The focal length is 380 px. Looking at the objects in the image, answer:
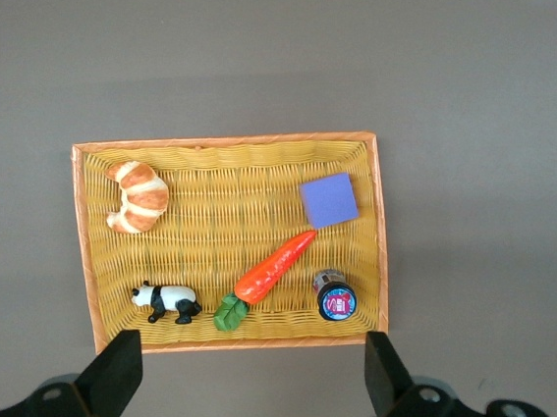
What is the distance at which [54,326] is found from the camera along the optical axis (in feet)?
1.850

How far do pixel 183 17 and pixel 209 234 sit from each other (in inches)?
12.33

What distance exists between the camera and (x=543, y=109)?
561mm

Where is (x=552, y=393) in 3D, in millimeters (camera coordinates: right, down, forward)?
(430, 292, 594)

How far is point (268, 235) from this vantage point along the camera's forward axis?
0.558 metres

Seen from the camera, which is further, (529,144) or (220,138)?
(529,144)

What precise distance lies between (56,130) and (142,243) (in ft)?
0.674

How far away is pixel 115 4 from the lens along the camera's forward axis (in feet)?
1.751

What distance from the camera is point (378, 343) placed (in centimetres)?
13.7

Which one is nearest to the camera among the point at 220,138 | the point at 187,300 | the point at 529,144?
the point at 220,138

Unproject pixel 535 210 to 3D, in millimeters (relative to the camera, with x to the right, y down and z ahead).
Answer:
(389, 3, 572)

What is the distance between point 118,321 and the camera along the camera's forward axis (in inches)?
20.97

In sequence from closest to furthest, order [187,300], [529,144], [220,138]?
[220,138], [187,300], [529,144]

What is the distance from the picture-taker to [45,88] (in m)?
0.539

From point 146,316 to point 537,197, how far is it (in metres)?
0.608

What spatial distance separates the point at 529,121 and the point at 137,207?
57.8 centimetres

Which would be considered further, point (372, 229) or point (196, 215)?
point (196, 215)

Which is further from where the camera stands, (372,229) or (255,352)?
(255,352)

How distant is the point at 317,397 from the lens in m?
0.584

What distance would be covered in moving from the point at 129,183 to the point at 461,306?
51.7cm

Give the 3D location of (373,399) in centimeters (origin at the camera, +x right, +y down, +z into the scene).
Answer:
(3.4, 6.9, 13.6)

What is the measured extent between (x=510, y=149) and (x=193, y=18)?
50.2 centimetres

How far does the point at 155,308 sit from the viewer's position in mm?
527
